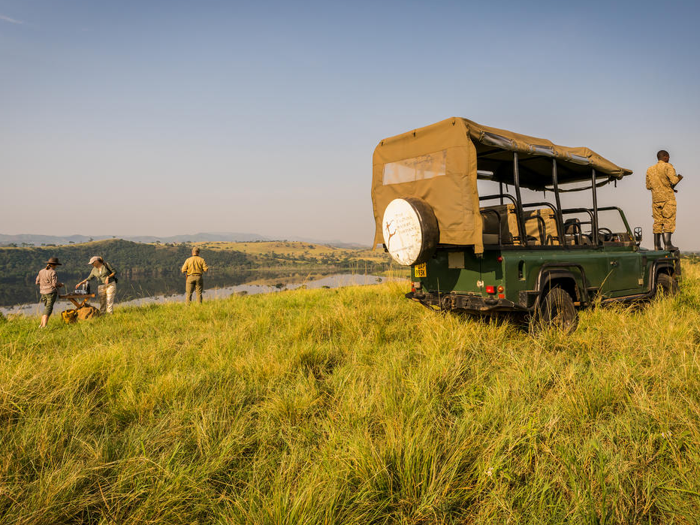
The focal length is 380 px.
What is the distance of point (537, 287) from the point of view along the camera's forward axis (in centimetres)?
509

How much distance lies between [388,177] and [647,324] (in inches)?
165

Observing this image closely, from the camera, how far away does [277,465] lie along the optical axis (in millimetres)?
2405

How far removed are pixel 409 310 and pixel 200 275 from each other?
7.95m

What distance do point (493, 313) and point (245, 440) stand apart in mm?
4223

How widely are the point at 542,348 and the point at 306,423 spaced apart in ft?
9.69

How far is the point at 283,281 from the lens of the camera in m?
28.5

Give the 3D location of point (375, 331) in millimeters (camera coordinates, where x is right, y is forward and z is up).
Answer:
(381, 5562, -1016)

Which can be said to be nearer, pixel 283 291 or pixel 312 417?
pixel 312 417

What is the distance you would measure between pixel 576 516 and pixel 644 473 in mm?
698

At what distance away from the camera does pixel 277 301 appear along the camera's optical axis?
10.7 m

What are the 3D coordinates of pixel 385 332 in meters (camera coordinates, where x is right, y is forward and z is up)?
(0.54, 5.73, -1.06)

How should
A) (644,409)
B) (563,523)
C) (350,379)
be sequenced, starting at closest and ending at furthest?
(563,523), (644,409), (350,379)

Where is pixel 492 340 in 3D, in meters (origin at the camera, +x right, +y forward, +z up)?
(1.82, 4.84, -1.00)

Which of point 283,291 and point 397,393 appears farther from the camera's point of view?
point 283,291

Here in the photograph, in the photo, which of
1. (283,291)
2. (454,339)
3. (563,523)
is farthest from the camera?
(283,291)

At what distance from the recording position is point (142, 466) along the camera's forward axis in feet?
7.41

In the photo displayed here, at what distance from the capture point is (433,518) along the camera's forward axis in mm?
1916

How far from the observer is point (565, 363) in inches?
159

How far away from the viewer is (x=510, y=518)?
1.79 m

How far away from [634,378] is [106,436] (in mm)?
4213

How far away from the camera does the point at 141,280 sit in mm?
47282

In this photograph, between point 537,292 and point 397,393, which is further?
point 537,292
